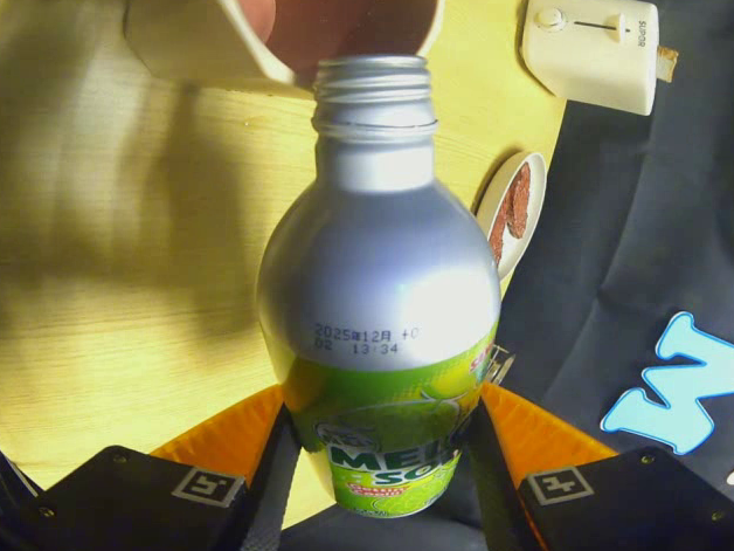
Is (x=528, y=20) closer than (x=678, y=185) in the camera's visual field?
Yes

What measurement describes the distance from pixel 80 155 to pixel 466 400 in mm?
212

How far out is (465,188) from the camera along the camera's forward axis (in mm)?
408

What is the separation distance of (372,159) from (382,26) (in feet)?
0.292

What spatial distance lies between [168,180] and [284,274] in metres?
0.151

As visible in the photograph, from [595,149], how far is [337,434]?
0.743 meters

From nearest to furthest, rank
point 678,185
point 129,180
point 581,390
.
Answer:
point 129,180
point 678,185
point 581,390

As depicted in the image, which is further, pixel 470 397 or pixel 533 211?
pixel 533 211

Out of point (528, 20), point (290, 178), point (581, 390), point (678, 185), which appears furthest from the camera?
point (581, 390)

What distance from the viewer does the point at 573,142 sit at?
2.050 feet

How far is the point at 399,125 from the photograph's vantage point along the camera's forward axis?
0.074 meters

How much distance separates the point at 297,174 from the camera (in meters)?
0.248

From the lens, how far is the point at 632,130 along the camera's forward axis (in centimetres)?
54.7

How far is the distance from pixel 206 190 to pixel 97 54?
115 mm

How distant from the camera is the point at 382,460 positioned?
0.356 feet

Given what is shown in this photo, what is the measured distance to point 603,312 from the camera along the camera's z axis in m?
0.638

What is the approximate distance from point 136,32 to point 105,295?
6.50 inches

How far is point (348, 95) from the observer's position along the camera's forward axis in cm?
7.2

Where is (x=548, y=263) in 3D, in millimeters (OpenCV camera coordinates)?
(358, -19, 697)

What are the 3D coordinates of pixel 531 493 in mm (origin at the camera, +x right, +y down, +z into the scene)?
(37, 61, 70)

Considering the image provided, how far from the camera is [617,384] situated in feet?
2.058

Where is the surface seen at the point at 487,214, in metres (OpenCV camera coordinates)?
(0.143, -0.081, 0.431)

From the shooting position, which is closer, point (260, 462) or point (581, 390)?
point (260, 462)
